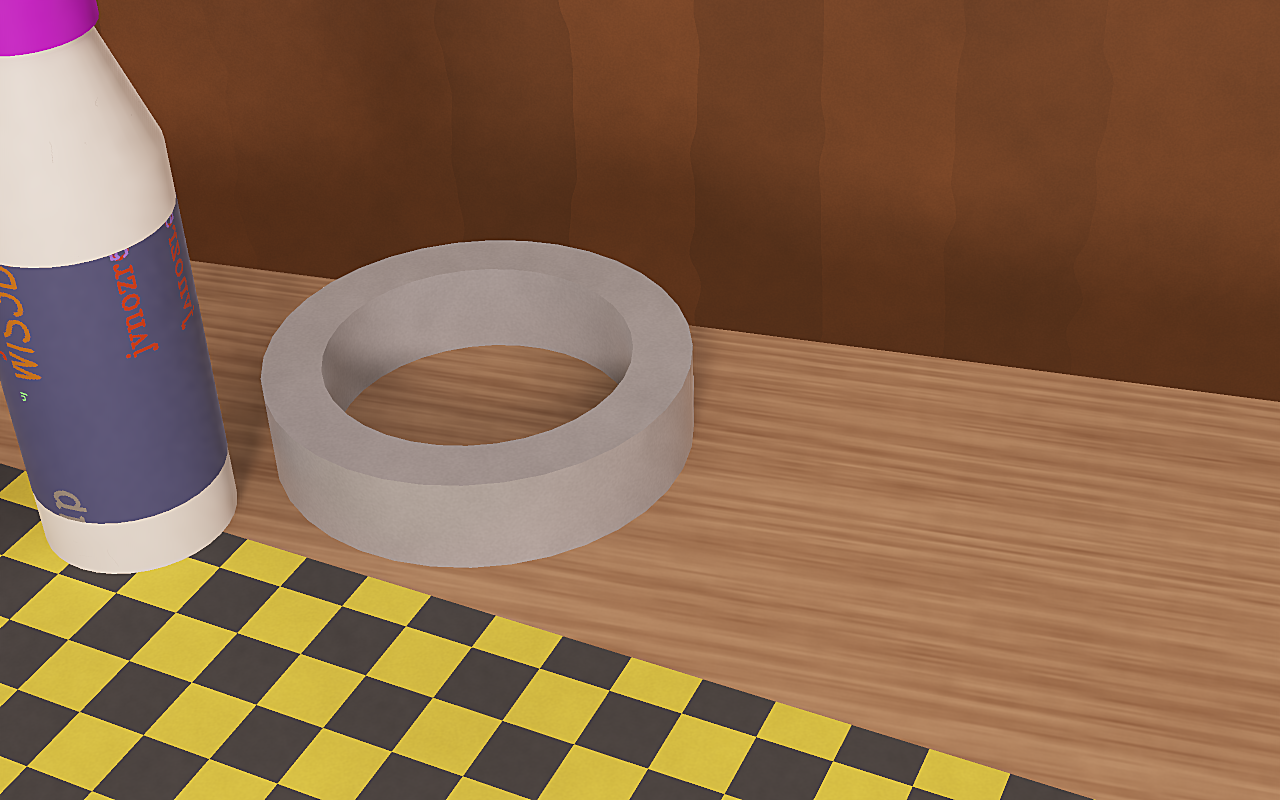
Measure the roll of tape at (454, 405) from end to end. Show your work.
Real size ≈ 9.9 cm
Edges: (269, 421), (692, 386)
Size in the image = √((692 - 269)² + (421 - 386)²) = 424 px
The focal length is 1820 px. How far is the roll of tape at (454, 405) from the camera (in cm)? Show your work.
Distance from the camera = focal length × real size / size in the image = 1820 × 9.9 / 424 = 42.5 cm
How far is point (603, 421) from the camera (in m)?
0.420
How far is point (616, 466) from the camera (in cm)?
41.5
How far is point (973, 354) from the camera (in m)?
0.756
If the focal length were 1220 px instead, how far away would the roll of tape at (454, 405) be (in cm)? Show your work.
Distance from the camera = focal length × real size / size in the image = 1220 × 9.9 / 424 = 28.5 cm
